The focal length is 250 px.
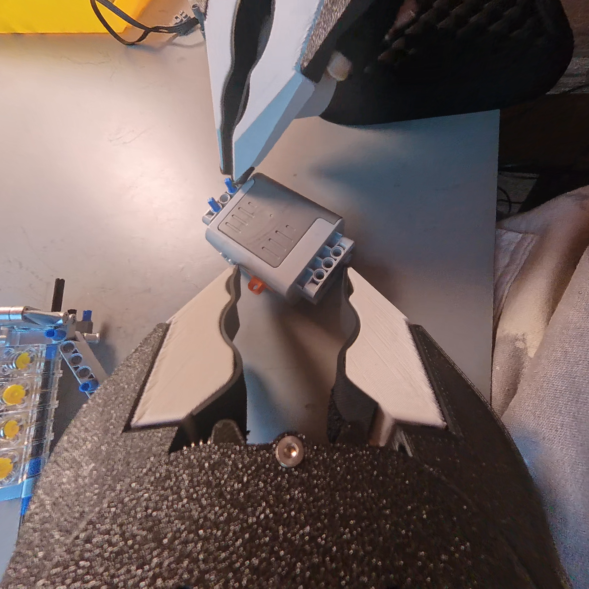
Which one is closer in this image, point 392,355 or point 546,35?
point 392,355

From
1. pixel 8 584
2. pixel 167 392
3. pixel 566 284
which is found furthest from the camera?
pixel 566 284

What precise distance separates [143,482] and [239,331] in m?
0.114

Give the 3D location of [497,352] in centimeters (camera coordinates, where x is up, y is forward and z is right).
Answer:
(-3.2, 13.5, 11.1)

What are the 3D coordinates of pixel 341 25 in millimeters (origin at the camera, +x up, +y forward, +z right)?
(100, 92, 18)

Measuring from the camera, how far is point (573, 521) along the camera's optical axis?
10.0 cm

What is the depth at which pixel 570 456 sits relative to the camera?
10.5 cm

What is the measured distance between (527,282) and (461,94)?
0.446ft

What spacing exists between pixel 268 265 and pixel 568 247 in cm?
16.8

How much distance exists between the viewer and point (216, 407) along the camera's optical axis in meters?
0.066

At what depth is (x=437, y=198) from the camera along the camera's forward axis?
165mm

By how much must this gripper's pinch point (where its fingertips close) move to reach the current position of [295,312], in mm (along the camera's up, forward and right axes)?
(-26, 5, 1)

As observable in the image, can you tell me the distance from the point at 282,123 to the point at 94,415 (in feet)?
0.451

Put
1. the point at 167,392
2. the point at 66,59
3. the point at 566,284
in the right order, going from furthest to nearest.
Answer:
1. the point at 66,59
2. the point at 566,284
3. the point at 167,392

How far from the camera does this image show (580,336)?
0.357 feet

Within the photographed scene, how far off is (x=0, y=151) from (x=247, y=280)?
1.000 ft

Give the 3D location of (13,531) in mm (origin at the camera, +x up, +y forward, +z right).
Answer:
(-139, 145, -165)

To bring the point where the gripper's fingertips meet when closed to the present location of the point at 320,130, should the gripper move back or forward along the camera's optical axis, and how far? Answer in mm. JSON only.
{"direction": "forward", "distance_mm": 43}

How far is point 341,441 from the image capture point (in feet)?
0.440

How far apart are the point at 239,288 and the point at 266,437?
0.086 meters

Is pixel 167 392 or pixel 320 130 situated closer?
pixel 167 392

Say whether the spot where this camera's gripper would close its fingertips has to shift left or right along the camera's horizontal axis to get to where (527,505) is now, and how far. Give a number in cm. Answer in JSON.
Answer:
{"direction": "right", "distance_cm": 4.5}

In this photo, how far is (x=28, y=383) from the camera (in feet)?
0.413

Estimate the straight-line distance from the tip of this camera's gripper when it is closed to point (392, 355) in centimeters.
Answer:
8.6

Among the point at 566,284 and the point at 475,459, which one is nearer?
the point at 475,459

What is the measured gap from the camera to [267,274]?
0.134 metres

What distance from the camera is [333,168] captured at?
18.4cm
